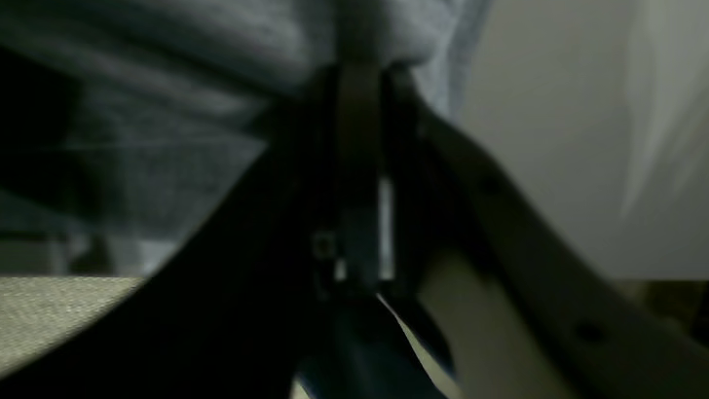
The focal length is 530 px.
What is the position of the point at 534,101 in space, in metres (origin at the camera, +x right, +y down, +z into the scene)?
(0.090, -0.049, 0.260)

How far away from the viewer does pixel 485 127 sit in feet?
0.824

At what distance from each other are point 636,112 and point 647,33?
0.154 ft

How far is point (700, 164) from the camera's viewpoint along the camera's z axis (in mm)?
365

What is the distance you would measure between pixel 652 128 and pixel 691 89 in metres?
0.041

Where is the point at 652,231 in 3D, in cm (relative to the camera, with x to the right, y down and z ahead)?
(20.7, 2.2, 36.5)

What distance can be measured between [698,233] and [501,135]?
0.246 m

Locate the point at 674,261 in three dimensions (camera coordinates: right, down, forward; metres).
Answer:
(0.243, 0.047, 0.399)

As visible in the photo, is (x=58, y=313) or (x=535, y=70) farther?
(x=58, y=313)

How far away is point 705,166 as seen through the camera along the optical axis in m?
0.369

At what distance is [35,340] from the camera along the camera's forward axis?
0.969m

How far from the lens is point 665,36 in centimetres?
29.2

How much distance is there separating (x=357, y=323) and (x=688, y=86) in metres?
0.681

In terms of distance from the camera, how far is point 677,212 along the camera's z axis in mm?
374

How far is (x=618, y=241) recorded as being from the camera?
34.8cm

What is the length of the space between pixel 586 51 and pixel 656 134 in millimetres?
99

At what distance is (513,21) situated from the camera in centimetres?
23.3

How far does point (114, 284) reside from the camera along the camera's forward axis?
0.997 meters

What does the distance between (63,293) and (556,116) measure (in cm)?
93.6
